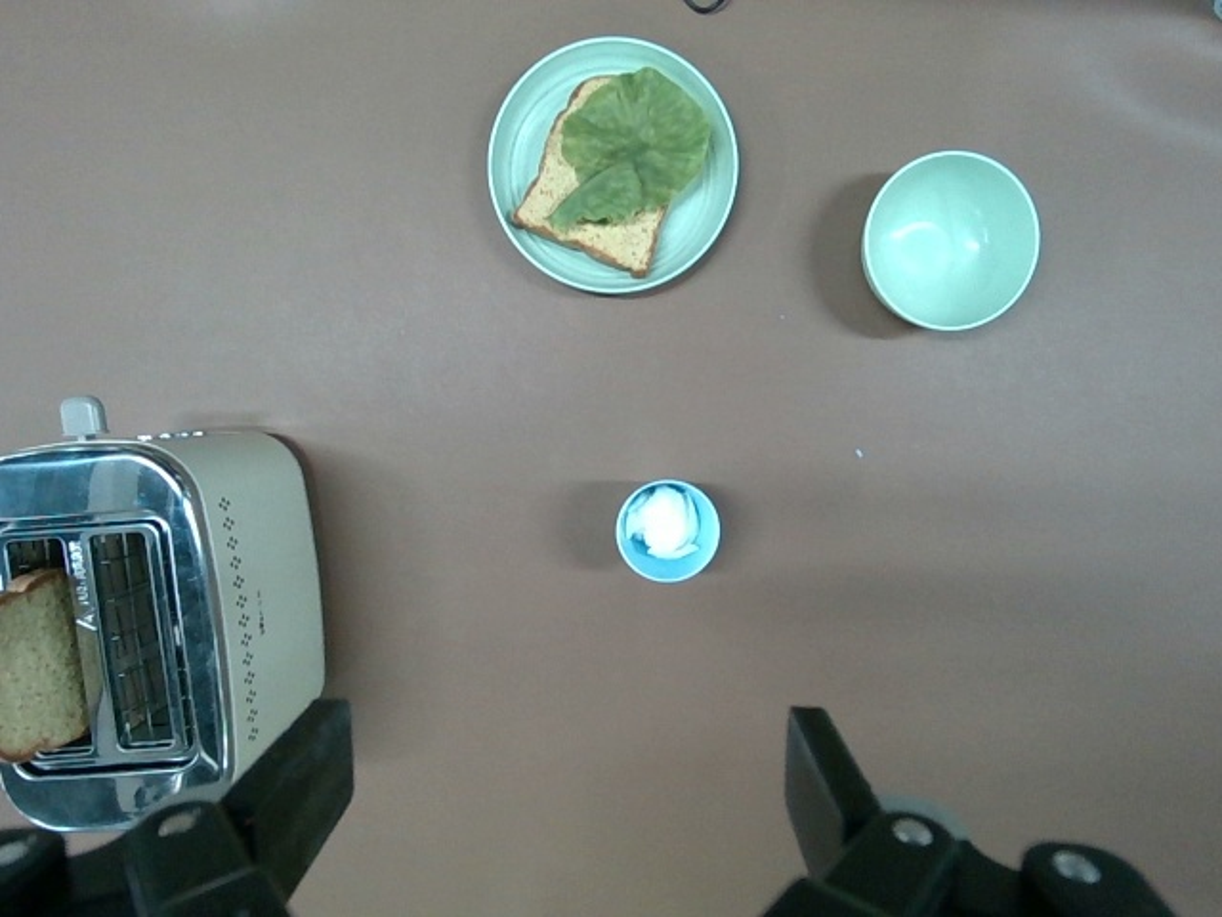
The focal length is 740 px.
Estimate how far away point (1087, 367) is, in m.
0.63
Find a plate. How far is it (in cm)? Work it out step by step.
Location: (697, 214)
Edges: (489, 165), (737, 165)
Size in the image = 737 - 489 = 248 px
True size ~ 20.0 cm
Depth = focal length * true size / size in the image = 740 * 20.0 / 248 = 59.7 cm
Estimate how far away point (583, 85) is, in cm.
58.8
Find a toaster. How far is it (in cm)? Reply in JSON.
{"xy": [180, 533], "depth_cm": 45.9}
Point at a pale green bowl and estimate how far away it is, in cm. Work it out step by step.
Location: (951, 224)
Edges: (951, 151), (951, 329)
Size in the image = 329 - 151 = 178 px
True size ~ 13.5 cm
Depth = focal length * true size / size in the image = 740 * 13.5 / 178 = 56.1 cm
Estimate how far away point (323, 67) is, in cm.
60.2
